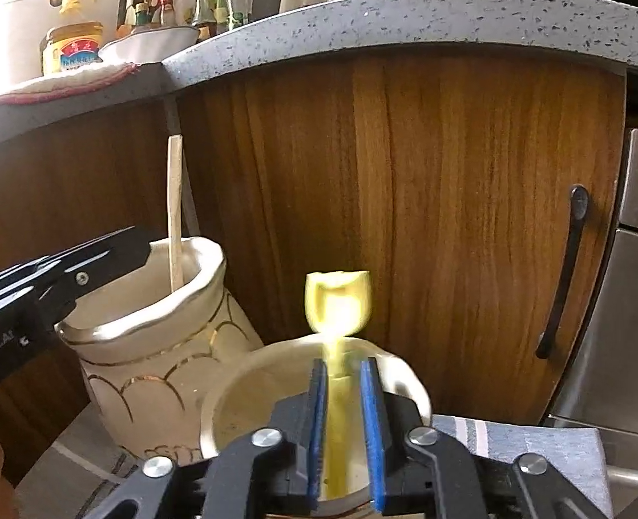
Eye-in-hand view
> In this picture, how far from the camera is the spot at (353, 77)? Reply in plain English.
In camera coordinates, the spot at (353, 77) has a depth of 10.3 inches.
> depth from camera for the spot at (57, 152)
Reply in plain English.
The camera depth at the spot at (57, 152) is 11.3 inches.
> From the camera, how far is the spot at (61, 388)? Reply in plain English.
From where the picture was taken, the spot at (61, 388) is about 12.4 inches away.
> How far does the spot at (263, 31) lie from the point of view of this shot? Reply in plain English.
The distance from the camera to the spot at (263, 31) is 10.1 inches.
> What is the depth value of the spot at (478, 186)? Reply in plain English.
The range from the camera to the spot at (478, 186) is 9.7 inches.
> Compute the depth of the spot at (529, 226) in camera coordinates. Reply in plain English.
By my estimate, the spot at (529, 226) is 9.2 inches from the camera.
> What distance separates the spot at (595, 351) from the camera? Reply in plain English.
The z-distance from the camera to the spot at (595, 351) is 9.1 inches.
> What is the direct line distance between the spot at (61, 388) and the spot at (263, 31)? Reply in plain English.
The direct distance between the spot at (61, 388) and the spot at (263, 31) works out to 17.1 inches.
